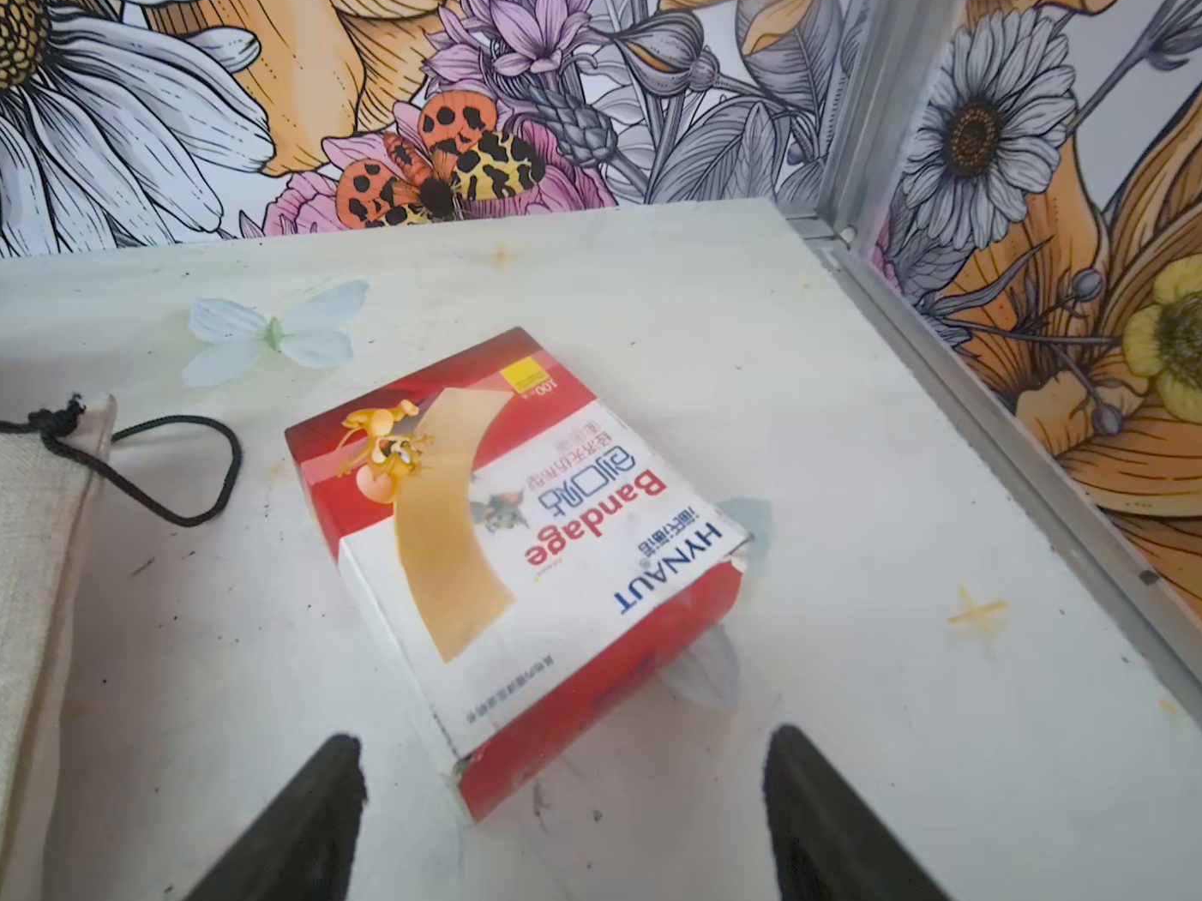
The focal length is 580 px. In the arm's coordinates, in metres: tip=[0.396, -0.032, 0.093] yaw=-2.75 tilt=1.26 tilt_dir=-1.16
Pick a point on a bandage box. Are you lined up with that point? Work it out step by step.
Bandage box: at (515, 549)
Spot straight below the gripper: (571, 877)
Gap right in the image ≈ -0.016 m
Gap up in the image ≈ 0.071 m
Image right, in the arm's axes = (cos(yaw), sin(yaw)) = (cos(-2.75), sin(-2.75)) = (-0.924, -0.382)
Image up, in the arm's axes = (-sin(yaw), cos(yaw)) = (0.382, -0.924)
Move = gap right · image right + gap up · image up = -0.016 · (-0.924, -0.382) + 0.071 · (0.382, -0.924) = (0.042, -0.059) m
New position = tip + move = (0.396, -0.032) + (0.042, -0.059) = (0.438, -0.091) m
Distance to move = √(0.042² + (-0.059)²) = 0.072 m
Lined up (within 0.02 m)? 0.072 ≥ 0.02, so no
